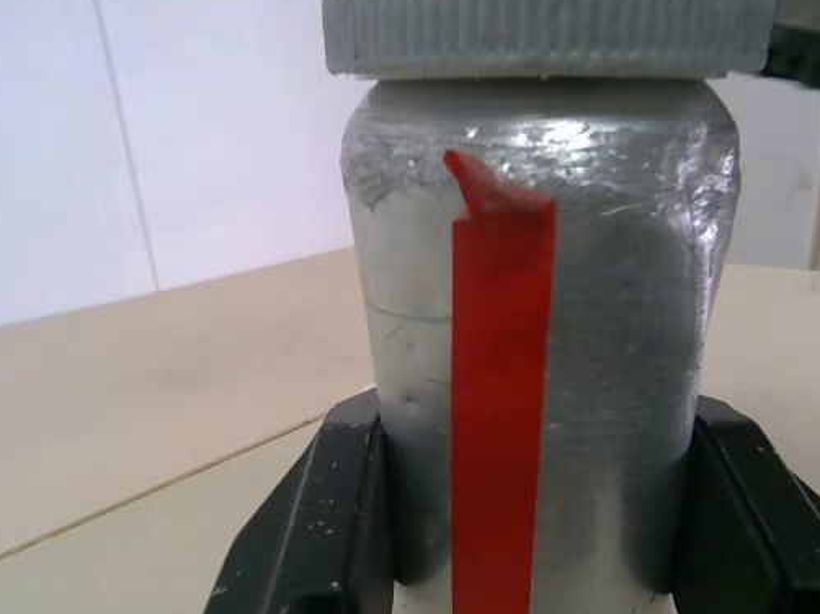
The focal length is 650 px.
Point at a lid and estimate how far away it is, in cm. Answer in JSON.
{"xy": [548, 23], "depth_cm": 5.7}
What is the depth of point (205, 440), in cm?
31.9
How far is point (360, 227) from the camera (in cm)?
7.0
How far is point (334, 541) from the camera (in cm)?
6.3
